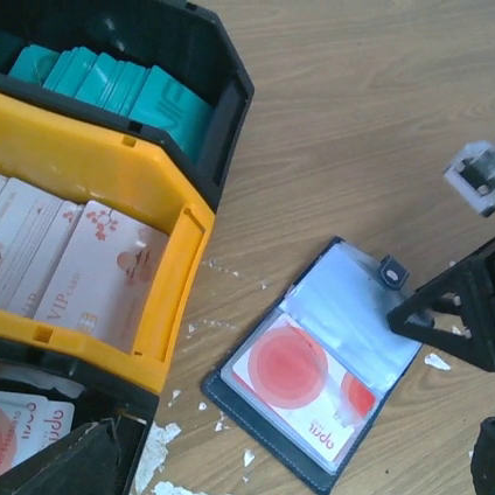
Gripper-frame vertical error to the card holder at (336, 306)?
Down 80 mm.
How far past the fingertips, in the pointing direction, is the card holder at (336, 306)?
213 mm.
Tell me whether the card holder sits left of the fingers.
No.
